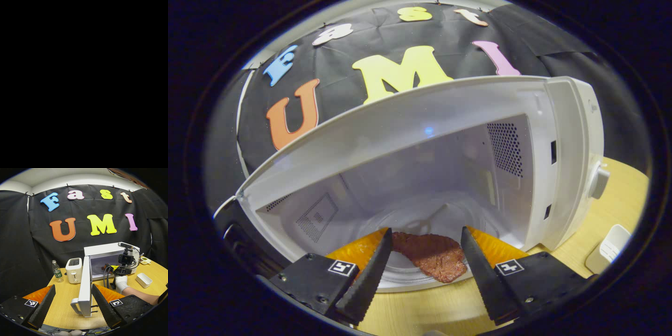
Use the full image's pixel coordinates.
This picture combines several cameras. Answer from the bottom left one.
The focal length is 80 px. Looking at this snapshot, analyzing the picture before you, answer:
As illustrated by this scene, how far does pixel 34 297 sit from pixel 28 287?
889 mm

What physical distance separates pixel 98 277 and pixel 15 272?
835 mm

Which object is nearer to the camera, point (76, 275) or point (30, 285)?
point (76, 275)

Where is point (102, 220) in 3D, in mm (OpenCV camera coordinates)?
(257, -485, 899)

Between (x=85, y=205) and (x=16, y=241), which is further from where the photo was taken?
(x=85, y=205)

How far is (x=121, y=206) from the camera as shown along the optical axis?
0.81 meters

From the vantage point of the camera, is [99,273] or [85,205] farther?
[85,205]

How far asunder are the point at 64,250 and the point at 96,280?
0.56 m

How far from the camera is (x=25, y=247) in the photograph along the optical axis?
64.6cm

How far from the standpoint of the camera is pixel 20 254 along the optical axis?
58.8 centimetres

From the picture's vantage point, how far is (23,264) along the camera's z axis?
0.62 m

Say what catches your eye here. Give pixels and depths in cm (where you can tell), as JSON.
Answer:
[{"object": "microwave", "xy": [100, 249], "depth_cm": 60.2}, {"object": "white toaster", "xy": [74, 270], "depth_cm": 52.1}, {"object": "small white container", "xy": [143, 280]}, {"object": "plastic water bottle", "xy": [57, 271]}, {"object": "wooden table", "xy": [64, 305], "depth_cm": 33.1}]

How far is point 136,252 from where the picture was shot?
0.47 metres

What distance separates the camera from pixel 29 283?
2.087 ft

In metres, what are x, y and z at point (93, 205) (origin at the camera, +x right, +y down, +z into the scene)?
(0.154, -0.727, 0.834)

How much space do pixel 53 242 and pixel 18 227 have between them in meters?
0.49

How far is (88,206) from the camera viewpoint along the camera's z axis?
831 millimetres

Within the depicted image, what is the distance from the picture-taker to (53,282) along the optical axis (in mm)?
581
